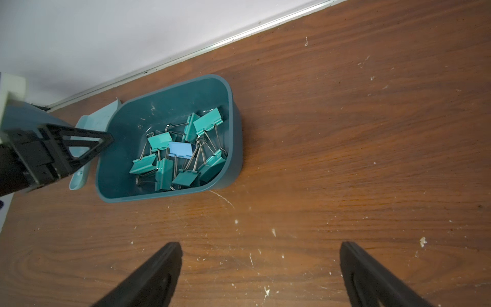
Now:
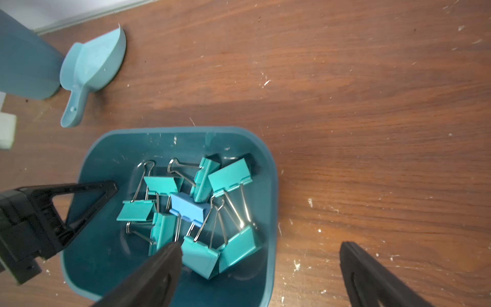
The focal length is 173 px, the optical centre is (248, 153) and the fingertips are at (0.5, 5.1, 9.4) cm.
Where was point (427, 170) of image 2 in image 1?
[360, 194]
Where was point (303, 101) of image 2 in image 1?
[262, 147]
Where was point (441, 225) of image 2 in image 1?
[376, 240]
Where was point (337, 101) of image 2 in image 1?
[288, 144]
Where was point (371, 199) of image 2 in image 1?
[321, 224]
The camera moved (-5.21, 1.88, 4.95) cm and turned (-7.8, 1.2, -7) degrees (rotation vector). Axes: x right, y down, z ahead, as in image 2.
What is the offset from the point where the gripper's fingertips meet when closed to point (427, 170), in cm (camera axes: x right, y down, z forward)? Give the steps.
Match in image 1: (360, 194)
Lens distortion: small
With the camera's turn undone = (360, 194) rotated by (7.8, -1.2, 7) degrees = (348, 182)
Shift in x = 348 - 427 = -79 px
Pixels from centre = 348 - 248 = 100 px
Depth = (focal length · move right - pixels from centre · move ahead) / shift = (173 · (-5.21) - 100 · 4.95) / (-79) = (-901.33 - 495) / (-79) = -1396.33 / (-79) = 17.7 cm
Right of the camera ≈ 18.4 cm
Down from the camera ≈ 1.5 cm
Offset = (right, down, depth) - fingertips = (18.4, 1.5, 17.7) - (0.5, 5.1, 9.4) = (17.9, -3.6, 8.3) cm
If I closed now, would that point be between the fingertips? no
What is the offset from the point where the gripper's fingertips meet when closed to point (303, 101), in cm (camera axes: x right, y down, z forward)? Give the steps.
Match in image 1: (262, 147)
Lens distortion: small
With the camera's turn undone = (262, 147) rotated by (7.8, -1.2, 7) degrees = (261, 125)
Shift in x = 261 - 303 = -42 px
Pixels from centre = 261 - 248 = 13 px
Depth = (focal length · move right - pixels from centre · move ahead) / shift = (173 · (-5.21) - 13 · 4.95) / (-42) = (-901.33 - 64.35) / (-42) = -965.68 / (-42) = 23.0 cm
Right of the camera ≈ 7.3 cm
Down from the camera ≈ -6.5 cm
Offset = (right, down, depth) - fingertips = (7.3, -6.5, 23.0) - (0.5, 5.1, 9.4) = (6.8, -11.6, 13.6) cm
If I closed now, would that point be between the fingertips? no
